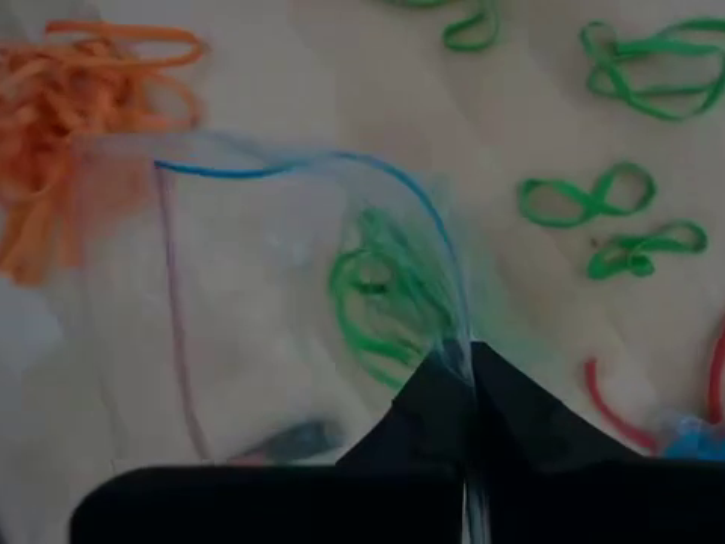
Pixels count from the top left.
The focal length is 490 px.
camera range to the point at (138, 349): 29 cm
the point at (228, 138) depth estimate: 27 cm
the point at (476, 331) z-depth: 25 cm
